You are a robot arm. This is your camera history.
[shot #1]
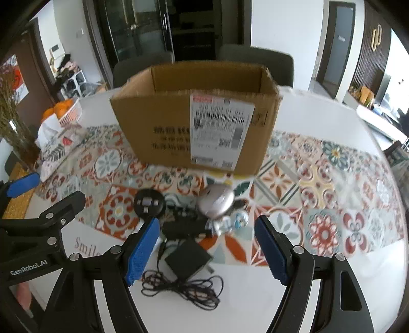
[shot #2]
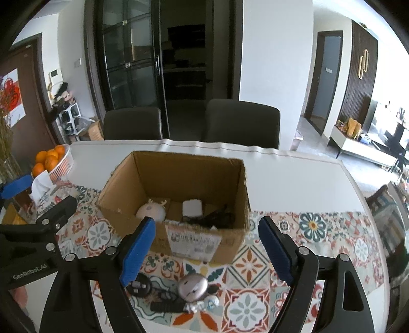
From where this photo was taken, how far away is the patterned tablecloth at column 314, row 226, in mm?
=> 336mm
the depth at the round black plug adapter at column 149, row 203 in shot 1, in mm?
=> 230mm
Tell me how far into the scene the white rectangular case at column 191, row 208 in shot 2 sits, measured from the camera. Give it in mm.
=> 348mm
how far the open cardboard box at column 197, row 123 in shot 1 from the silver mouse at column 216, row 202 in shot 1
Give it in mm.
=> 113mm
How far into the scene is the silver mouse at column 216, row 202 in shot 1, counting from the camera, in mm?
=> 224mm
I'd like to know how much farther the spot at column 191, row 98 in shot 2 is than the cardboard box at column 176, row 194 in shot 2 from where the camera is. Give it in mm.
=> 2664mm
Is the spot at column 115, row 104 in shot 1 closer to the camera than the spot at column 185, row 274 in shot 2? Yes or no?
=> yes
